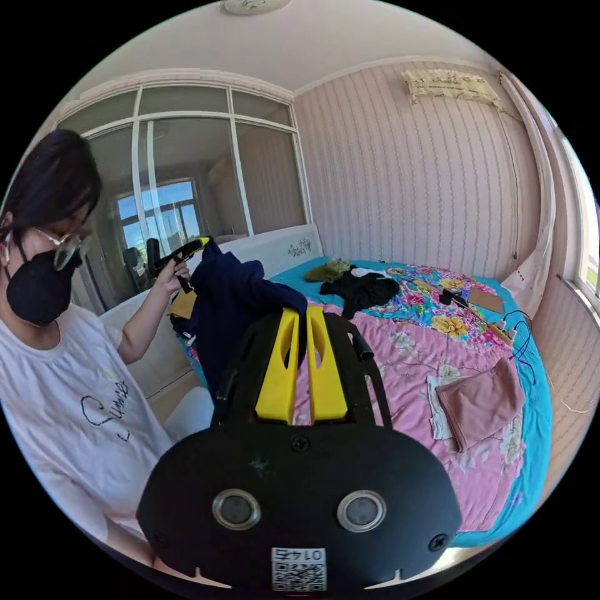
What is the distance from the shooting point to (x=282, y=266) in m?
1.690

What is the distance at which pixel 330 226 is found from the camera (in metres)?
1.896

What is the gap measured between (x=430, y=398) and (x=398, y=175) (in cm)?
173.1

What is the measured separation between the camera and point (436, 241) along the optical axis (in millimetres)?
1247

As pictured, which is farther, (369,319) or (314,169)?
(314,169)

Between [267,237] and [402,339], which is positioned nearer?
[402,339]

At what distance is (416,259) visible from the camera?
1.451 m

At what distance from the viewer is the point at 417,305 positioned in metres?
0.892

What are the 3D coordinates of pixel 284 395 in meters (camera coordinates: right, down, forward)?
(-0.005, 0.036, 0.064)

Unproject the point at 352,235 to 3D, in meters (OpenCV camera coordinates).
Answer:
(0.597, -0.774, 1.785)

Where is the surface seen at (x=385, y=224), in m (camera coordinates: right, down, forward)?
(0.863, -0.800, 1.499)

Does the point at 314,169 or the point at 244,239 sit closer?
the point at 244,239

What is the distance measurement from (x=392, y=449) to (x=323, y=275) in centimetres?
143.0

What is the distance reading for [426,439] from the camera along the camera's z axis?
12.28 inches

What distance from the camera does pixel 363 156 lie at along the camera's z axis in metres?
1.260

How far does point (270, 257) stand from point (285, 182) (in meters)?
1.019

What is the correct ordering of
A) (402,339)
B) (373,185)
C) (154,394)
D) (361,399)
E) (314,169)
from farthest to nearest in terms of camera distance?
(314,169)
(373,185)
(154,394)
(402,339)
(361,399)

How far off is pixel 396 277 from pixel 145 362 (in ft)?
6.965

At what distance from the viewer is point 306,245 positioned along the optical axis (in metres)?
1.891

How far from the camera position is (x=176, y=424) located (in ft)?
1.344

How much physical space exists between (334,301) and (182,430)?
0.996 metres

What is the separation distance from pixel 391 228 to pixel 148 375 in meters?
2.548

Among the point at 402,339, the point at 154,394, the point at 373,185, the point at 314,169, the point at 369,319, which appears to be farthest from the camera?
the point at 314,169
